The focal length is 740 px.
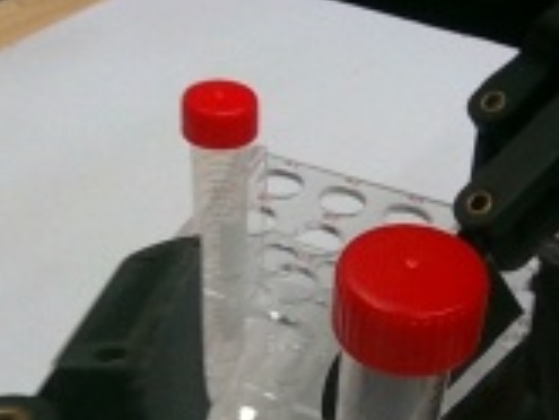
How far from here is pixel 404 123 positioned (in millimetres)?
444

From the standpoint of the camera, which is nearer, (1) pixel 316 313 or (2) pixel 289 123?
(1) pixel 316 313

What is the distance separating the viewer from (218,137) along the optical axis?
0.20m

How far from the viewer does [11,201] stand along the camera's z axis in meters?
0.37

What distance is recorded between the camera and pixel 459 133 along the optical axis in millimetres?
436

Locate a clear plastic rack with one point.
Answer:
[330, 228]

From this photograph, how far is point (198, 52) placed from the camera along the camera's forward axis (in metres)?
0.51

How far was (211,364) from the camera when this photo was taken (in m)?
0.25

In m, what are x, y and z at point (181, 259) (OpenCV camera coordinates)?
(-0.013, 0.007, 0.096)

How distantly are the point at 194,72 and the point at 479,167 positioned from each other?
360 mm

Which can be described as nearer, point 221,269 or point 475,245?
point 475,245

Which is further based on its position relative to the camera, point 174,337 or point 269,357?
point 269,357

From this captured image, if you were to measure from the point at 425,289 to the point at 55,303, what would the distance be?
246 mm

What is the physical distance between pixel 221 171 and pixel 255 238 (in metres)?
0.04

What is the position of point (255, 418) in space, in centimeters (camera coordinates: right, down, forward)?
(-0.8, 7.4, 25.5)

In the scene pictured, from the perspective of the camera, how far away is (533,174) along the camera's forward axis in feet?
0.44

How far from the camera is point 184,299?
0.09m

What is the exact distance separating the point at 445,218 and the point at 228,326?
86mm
